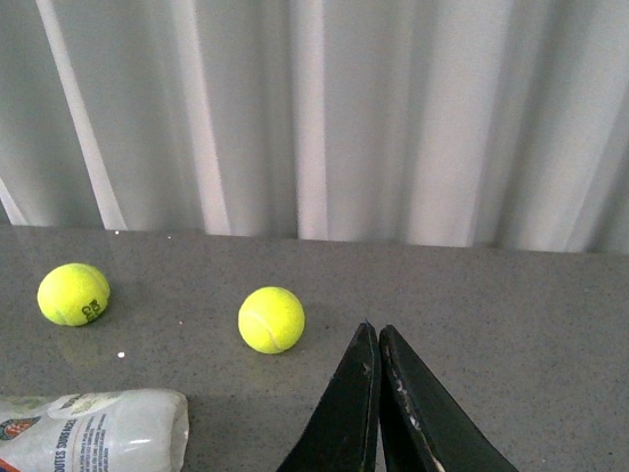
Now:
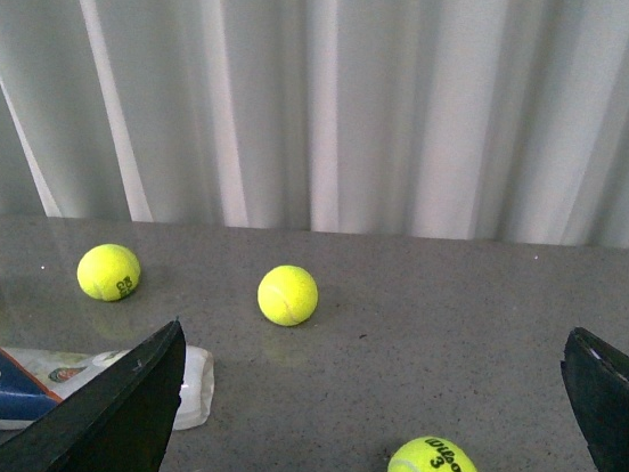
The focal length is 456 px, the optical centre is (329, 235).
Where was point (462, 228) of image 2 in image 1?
[460, 235]
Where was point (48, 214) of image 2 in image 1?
[13, 223]
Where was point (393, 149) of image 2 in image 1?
[386, 152]
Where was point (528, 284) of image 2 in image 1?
[532, 299]
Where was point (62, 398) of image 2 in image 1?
[5, 462]
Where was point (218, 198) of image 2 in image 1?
[197, 205]
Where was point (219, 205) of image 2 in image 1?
[199, 212]
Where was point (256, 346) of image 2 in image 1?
[237, 377]
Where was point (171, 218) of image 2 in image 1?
[147, 225]
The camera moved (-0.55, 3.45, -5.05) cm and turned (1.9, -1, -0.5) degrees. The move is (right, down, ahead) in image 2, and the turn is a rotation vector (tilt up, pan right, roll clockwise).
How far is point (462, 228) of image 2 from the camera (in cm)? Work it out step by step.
Match in image 1: (460, 235)
Lens distortion: small
With the camera's turn undone = (460, 235) rotated by (-1.9, 1, 0.5) degrees = (469, 251)
Disparity in y = 251 - 228 = 23 px
Pixels from centre = 251 - 235 = 16 px
Depth = (focal length · move down - pixels from centre · move ahead) / disparity = (456 · 3.45 - 16 · (-5.05)) / 23 = (1573.2 - (-80.8)) / 23 = 1654 / 23 = 71.9 cm
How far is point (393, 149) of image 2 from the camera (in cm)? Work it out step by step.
Match in image 1: (386, 152)
Lens distortion: small
With the camera's turn undone = (386, 152) rotated by (-1.9, 1, 0.5) degrees = (394, 168)
Disparity in y = 168 - 149 = 19 px
Pixels from centre = 168 - 235 = -67 px
Depth = (focal length · move down - pixels from centre · move ahead) / disparity = (456 · 3.45 - (-67) · (-5.05)) / 19 = (1573.2 - 338.35) / 19 = 1234.85 / 19 = 65.0 cm
